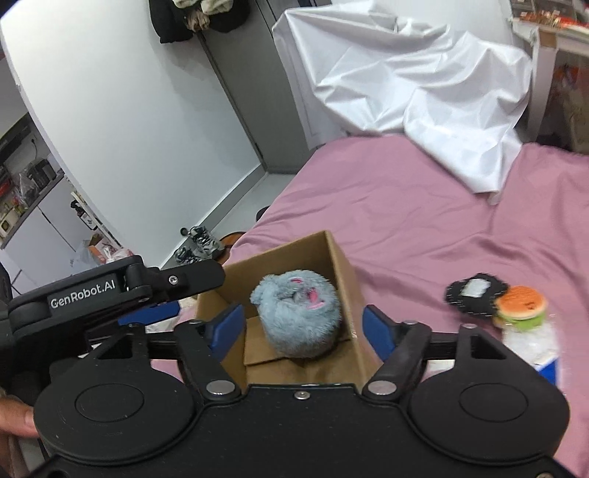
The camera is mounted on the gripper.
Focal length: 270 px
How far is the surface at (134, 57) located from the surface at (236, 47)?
~49.9 cm
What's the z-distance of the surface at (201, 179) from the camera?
134.7 cm or so.
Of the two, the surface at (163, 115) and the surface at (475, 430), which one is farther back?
I think the surface at (163, 115).
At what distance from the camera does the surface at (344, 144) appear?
The surface at (344, 144) sits about 56.4 cm away.
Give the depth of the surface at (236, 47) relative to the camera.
I'd say 105.9 cm.
